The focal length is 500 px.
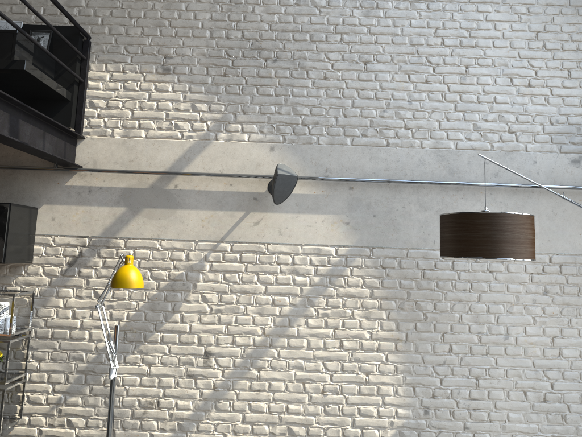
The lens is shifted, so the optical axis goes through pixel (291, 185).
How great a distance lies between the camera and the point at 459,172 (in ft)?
12.9

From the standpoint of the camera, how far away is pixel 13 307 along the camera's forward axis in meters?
3.51

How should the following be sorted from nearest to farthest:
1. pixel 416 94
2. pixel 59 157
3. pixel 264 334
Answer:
pixel 59 157
pixel 264 334
pixel 416 94

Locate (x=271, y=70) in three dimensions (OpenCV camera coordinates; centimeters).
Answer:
(-15, -92, 404)

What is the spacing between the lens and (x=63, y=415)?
3.70 meters

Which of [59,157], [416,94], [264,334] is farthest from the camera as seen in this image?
[416,94]

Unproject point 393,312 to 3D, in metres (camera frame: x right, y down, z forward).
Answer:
(0.77, 0.95, 3.80)

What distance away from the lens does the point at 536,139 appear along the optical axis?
397 cm

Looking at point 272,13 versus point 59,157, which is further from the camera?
point 272,13

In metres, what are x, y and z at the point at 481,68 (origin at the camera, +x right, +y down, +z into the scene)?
(1.53, -0.94, 4.05)

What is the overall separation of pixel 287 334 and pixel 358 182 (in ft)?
4.19

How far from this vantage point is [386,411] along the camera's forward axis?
370cm

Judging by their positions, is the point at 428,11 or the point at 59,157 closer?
the point at 59,157

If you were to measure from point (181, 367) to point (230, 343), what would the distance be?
403 mm

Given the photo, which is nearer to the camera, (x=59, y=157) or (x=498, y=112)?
(x=59, y=157)

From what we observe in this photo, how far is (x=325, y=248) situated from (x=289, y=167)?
0.69 m

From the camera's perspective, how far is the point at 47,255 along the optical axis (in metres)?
3.85

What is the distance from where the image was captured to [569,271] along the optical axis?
3.83 m

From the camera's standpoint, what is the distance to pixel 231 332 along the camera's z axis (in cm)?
377

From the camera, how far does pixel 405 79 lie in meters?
4.03

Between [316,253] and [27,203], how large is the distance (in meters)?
2.27

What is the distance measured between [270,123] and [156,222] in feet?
3.86

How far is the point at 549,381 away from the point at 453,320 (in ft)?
2.69
